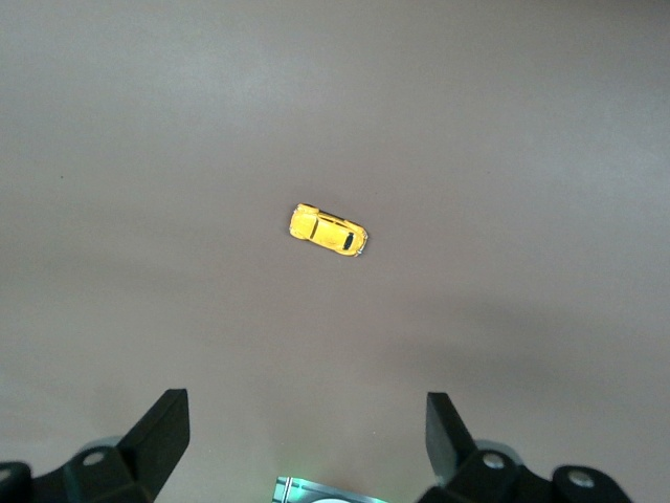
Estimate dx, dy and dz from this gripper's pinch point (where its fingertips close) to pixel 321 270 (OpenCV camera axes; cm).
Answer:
(-1.2, -3.4, 43.5)

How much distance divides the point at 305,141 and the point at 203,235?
204mm

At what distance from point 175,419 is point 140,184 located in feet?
1.748

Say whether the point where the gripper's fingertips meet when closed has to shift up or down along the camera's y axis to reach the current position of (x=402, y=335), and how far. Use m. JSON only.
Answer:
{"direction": "down", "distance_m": 0.065}

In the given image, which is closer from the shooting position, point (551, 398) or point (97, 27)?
point (97, 27)

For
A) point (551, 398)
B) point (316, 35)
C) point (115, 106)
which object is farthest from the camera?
point (551, 398)

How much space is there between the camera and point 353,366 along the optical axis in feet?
2.057

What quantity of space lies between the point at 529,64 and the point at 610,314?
36.9 cm

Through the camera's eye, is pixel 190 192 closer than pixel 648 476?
Yes

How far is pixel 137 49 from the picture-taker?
552 mm

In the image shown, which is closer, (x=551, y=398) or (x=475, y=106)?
(x=475, y=106)

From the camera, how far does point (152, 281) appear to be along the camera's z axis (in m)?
0.622

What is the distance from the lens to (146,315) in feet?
2.083

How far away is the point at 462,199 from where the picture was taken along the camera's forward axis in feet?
1.845

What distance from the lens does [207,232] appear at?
0.599 m

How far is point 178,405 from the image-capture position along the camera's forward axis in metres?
0.141

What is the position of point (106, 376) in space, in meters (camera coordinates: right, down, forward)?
(-0.383, 0.204, 0.664)

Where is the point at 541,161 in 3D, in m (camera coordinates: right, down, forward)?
(0.276, -0.123, 0.544)

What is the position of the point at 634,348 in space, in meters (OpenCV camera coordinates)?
(0.436, 0.140, 0.588)

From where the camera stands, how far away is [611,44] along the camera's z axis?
507 millimetres

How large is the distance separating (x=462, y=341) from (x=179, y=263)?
0.442 m

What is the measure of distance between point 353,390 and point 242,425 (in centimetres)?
19.6

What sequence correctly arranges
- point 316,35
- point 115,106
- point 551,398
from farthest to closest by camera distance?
point 551,398
point 115,106
point 316,35

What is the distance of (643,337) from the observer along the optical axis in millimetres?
584

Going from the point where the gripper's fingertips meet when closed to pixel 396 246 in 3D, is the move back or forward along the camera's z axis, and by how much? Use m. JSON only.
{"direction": "forward", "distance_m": 0.420}

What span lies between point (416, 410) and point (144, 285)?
46.5cm

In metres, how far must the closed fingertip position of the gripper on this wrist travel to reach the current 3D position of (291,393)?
0.512
